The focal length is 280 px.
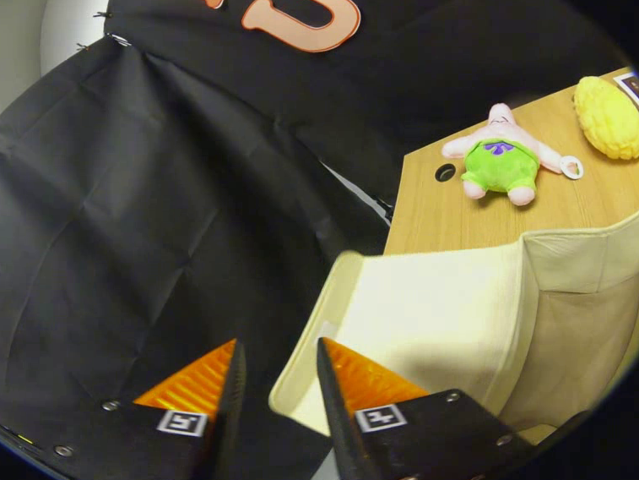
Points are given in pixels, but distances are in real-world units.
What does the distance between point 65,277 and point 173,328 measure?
335mm

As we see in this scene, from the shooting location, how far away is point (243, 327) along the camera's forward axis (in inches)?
28.71

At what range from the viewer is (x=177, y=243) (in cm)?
67.5

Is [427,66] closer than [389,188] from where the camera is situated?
Yes

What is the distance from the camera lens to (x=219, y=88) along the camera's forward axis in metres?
0.792

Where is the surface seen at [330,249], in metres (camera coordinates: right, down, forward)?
(0.042, 0.042, 1.038)

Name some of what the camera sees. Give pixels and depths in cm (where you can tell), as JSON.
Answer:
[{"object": "wooden table", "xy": [573, 204]}, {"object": "storage box", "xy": [439, 325]}, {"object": "pink-and-green plush toy", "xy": [501, 156], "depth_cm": 34.7}]

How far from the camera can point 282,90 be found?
78.4 centimetres

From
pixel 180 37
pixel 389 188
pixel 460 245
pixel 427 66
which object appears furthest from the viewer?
pixel 389 188

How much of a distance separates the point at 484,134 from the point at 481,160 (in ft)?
0.274

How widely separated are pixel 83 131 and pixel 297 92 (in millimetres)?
704

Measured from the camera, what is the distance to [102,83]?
22.55 inches

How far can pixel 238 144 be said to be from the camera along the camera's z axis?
0.823 metres

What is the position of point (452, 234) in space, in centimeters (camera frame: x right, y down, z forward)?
(26.8, -0.9, 51.4)

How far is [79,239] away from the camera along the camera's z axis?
0.520m

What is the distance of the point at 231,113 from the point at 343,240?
660mm

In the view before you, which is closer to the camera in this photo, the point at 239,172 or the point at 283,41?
the point at 283,41

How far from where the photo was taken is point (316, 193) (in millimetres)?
963
